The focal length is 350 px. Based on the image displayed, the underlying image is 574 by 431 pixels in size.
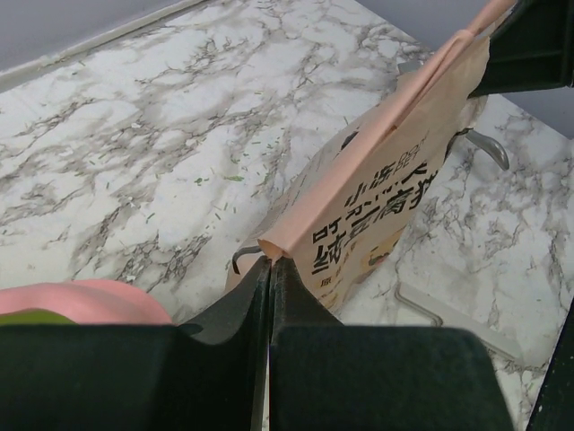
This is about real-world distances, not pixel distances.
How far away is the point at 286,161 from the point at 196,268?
0.183 metres

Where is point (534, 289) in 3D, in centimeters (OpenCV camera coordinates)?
(30.6, 8.7, 43.5)

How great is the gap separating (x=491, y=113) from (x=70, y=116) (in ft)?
2.096

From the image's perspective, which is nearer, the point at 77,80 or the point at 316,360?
the point at 316,360

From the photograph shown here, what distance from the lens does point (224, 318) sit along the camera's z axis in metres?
0.082

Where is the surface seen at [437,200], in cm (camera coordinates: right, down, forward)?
(19.9, -2.7, 47.6)

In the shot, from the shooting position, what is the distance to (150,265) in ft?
1.196

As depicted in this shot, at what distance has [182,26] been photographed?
560 millimetres

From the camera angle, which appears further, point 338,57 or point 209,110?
point 338,57

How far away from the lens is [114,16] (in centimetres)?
53.2

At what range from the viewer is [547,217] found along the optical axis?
49.8cm

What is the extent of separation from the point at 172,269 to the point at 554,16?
1.250ft

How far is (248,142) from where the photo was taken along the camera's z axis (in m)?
0.467

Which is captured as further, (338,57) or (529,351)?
(338,57)

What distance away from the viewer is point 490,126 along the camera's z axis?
0.574 metres

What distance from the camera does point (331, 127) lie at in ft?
1.664

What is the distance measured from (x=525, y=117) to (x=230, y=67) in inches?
19.94

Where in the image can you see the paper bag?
(386, 206)
